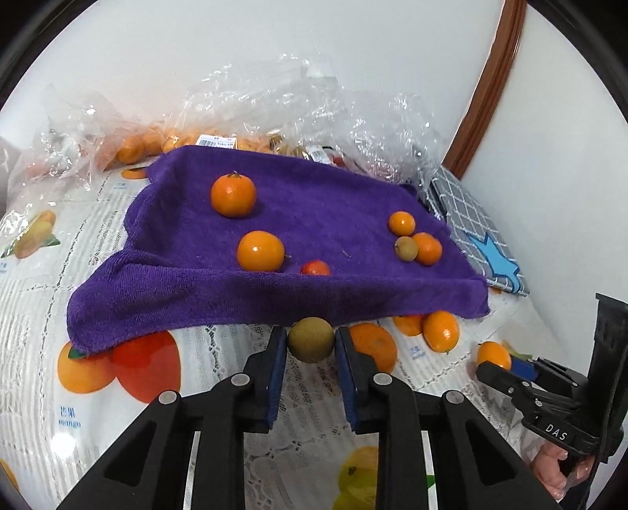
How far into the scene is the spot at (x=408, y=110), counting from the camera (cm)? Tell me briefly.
The range from the camera to the spot at (x=408, y=110) is 28.4cm.
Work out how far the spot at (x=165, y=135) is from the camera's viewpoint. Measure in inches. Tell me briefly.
The z-distance from the camera to the spot at (x=165, y=135) is 10.3in.
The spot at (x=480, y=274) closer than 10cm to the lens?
No
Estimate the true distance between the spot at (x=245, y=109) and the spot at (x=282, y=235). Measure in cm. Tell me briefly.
The vector from the spot at (x=245, y=109) to the spot at (x=282, y=235) has a length of 24.9cm.
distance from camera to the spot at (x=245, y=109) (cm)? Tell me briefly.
In camera coordinates, the spot at (x=245, y=109) has a depth of 30.4cm.
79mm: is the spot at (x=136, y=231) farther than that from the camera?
Yes
